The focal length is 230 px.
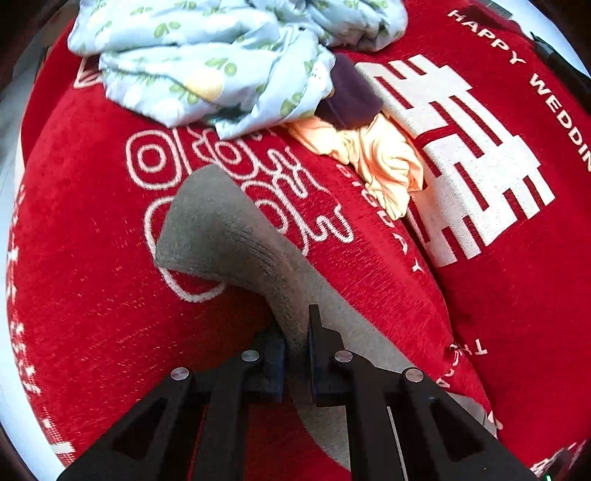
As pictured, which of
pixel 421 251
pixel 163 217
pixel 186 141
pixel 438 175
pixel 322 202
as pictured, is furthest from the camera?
pixel 421 251

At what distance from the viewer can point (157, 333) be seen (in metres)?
0.094

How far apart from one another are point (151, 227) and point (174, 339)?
0.067 meters

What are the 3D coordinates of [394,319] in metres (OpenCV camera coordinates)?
(0.092, 0.064, 0.196)

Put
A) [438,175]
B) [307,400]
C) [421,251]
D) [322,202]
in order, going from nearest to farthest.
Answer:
[307,400], [322,202], [438,175], [421,251]

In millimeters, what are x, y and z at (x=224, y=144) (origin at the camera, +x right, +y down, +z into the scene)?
(-66, -97, 181)

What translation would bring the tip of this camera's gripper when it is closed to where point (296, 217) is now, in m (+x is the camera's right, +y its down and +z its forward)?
(-0.001, -0.063, 0.052)

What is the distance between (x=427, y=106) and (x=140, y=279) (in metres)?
0.406

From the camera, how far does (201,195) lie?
0.411 ft

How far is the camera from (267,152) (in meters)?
0.202

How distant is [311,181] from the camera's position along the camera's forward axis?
0.207 m

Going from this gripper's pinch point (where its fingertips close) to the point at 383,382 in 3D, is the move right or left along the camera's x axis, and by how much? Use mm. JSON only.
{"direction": "right", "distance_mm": 30}

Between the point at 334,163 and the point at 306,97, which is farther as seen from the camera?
the point at 334,163

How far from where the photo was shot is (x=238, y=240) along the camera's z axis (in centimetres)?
11.6

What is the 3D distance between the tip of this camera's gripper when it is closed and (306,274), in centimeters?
2.4

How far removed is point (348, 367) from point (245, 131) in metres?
0.198

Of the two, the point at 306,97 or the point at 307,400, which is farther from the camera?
the point at 306,97

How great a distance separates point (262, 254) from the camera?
0.114 meters

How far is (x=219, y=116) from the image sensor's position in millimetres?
174

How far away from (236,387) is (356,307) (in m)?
0.131

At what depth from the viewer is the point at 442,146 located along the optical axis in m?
0.250

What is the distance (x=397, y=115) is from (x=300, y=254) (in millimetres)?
268

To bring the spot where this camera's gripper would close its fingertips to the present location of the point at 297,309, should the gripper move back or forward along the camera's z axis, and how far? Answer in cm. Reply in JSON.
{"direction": "back", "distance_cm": 2.4}

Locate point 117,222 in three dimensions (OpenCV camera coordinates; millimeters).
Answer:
(-108, -18, 105)

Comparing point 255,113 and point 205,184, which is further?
point 255,113

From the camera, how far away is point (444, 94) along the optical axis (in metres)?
0.253

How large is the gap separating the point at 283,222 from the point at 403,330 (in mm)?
153
